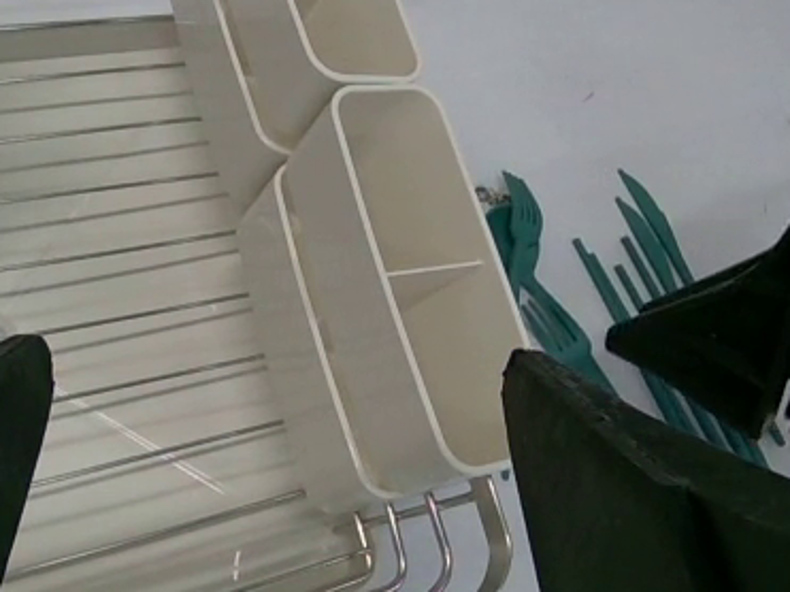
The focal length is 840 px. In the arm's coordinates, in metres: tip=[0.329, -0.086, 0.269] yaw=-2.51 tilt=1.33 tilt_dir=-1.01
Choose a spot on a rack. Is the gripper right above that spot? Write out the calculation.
Rack: at (182, 588)
Where the gripper would land: (137, 529)
Gap right in the image ≈ 0.021 m
Gap up in the image ≈ -0.023 m
Image right, in the arm's axes = (cos(yaw), sin(yaw)) = (cos(-2.51), sin(-2.51)) = (-0.807, -0.590)
Image up, in the arm's axes = (-sin(yaw), cos(yaw)) = (0.590, -0.807)
Move = gap right * image right + gap up * image up = 0.021 * (-0.807, -0.590) + (-0.023) * (0.590, -0.807) = (-0.031, 0.006) m
Goal = tip + move = (0.329, -0.086) + (-0.031, 0.006) = (0.298, -0.080) m
Length of the move = sqrt((-0.031)^2 + 0.006^2) = 0.032 m
Lined up (within 0.02 m)? 0.032 >= 0.02, so no
